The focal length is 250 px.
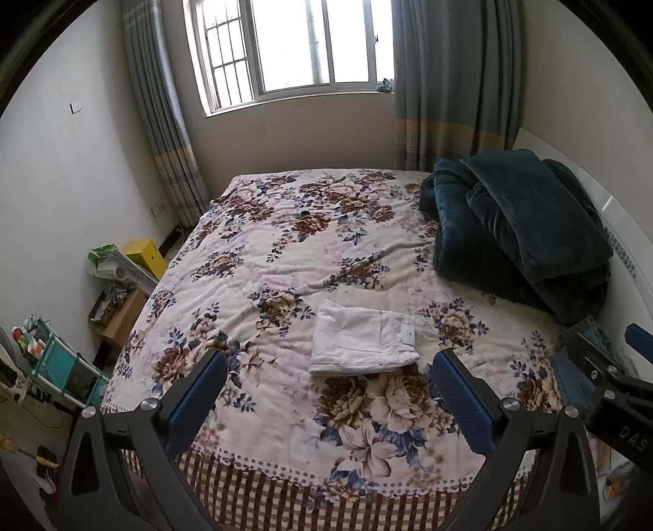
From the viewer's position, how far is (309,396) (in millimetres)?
616

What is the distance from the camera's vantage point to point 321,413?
22.96 inches

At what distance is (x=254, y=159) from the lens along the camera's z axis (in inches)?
69.88

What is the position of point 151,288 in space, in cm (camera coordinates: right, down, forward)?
(-127.8, 9.5, 147.8)

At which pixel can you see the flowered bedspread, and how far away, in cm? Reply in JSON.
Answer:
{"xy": [294, 245], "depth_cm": 104.8}

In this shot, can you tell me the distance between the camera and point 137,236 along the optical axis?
5.353ft

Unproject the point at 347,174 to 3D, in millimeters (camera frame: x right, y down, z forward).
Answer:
(124, -626, 1461)

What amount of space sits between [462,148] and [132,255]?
8.166 ft

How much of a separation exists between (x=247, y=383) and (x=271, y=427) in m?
0.15

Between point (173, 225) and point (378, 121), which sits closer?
point (378, 121)

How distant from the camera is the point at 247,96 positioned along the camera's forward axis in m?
1.58

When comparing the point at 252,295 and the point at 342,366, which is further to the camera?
the point at 252,295

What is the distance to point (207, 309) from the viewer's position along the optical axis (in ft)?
2.77

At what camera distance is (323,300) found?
0.84m

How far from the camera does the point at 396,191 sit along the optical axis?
4.196ft

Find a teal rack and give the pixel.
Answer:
(61, 364)

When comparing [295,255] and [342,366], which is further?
[295,255]

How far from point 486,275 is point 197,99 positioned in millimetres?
2203

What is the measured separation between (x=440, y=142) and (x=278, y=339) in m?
1.56
